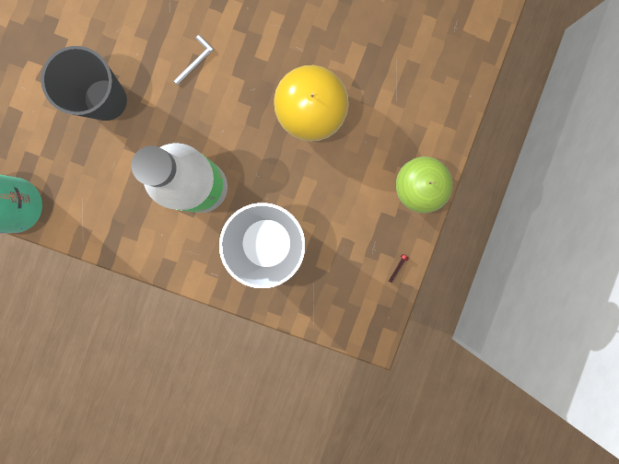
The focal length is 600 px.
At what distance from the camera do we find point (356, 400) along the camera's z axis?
1.513 meters

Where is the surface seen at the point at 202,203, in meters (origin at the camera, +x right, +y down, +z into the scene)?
(-0.103, -0.027, 0.581)

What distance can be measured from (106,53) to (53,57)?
0.316 ft

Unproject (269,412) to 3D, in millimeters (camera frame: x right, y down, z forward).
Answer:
(-100, 453, 1508)

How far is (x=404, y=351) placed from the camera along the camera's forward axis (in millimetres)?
1514

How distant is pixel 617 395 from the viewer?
76.7cm

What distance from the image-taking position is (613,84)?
1.115 metres

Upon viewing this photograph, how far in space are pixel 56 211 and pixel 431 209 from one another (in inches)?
16.41

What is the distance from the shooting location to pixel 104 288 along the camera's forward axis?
149.8 cm

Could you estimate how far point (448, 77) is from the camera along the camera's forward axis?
693mm

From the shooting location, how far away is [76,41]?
0.685 metres

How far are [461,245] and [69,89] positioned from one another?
1095 millimetres

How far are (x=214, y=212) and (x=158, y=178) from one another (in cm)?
23.2

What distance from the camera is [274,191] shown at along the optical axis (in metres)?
0.690

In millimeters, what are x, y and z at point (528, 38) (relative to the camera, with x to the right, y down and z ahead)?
(561, -497, 1515)

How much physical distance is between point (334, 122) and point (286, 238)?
0.473 feet

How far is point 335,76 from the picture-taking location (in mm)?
634

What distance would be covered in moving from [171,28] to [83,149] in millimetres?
169
